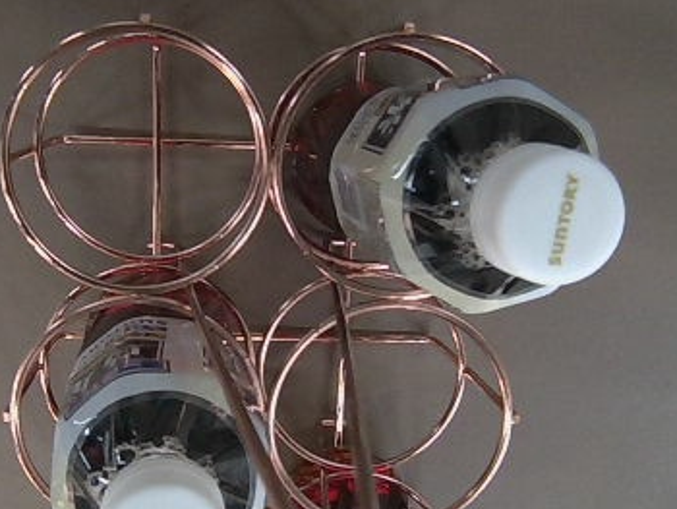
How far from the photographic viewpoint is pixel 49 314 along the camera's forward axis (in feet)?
1.343

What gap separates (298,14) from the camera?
39.4cm

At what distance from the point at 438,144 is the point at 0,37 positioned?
9.29 inches

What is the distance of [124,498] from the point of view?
0.658 feet

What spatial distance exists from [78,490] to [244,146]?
200 mm

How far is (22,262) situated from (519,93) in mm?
255

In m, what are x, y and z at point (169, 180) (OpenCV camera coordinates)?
(-0.076, -0.033, 0.403)

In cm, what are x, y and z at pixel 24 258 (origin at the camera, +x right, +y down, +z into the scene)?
(-14.4, 0.2, 40.4)

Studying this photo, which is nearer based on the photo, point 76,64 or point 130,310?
point 130,310

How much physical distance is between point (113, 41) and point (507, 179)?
0.240 meters

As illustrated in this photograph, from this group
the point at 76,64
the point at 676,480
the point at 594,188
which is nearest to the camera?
the point at 594,188

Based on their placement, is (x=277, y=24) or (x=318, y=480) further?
(x=318, y=480)

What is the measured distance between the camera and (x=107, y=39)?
38.6 cm

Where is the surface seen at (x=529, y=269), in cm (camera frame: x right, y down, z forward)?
(4.2, 0.4, 20.2)

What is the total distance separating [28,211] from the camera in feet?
1.312

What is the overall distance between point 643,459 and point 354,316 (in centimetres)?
16.1

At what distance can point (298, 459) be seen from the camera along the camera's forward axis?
0.432m

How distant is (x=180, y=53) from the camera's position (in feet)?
1.287

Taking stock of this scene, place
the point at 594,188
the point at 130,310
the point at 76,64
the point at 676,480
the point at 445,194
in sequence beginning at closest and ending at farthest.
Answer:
the point at 594,188 → the point at 445,194 → the point at 130,310 → the point at 76,64 → the point at 676,480

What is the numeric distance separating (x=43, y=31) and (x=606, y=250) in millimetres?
277

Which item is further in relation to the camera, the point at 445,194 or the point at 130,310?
the point at 130,310

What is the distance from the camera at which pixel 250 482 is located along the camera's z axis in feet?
0.789

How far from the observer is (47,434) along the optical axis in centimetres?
42.1
